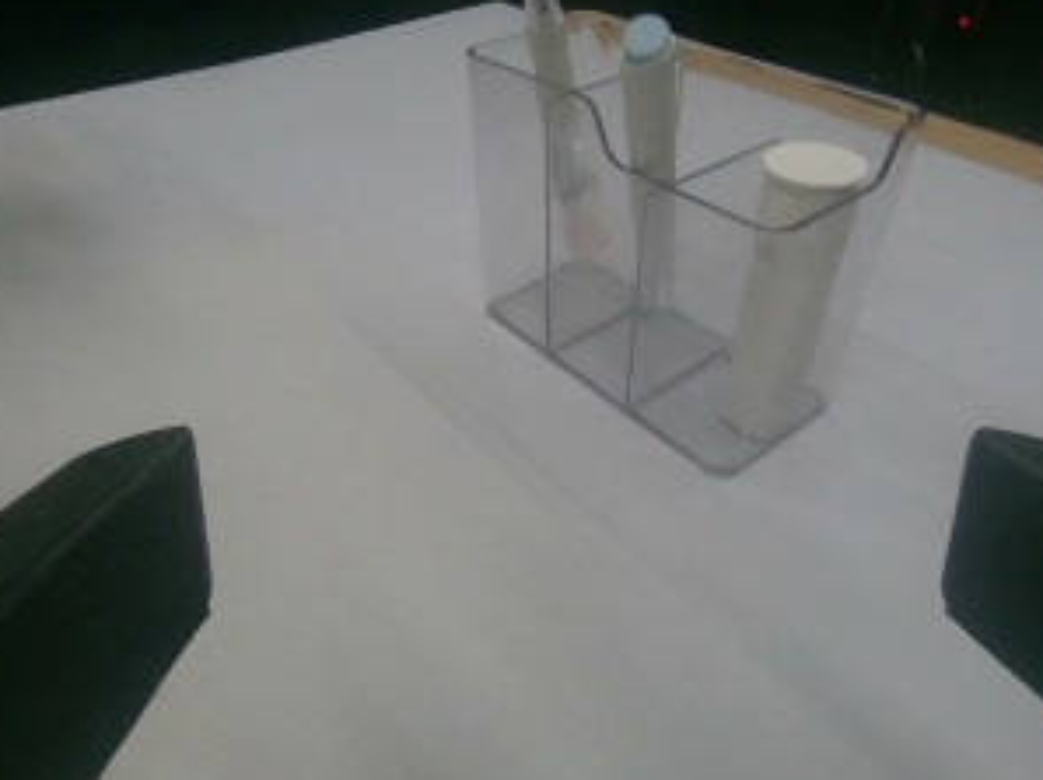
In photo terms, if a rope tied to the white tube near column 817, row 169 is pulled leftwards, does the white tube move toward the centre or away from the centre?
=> Toward the centre.
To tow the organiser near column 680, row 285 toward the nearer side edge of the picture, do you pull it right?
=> Yes.
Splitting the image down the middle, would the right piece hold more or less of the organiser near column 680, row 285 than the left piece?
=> More.
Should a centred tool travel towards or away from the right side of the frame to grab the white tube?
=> Towards.
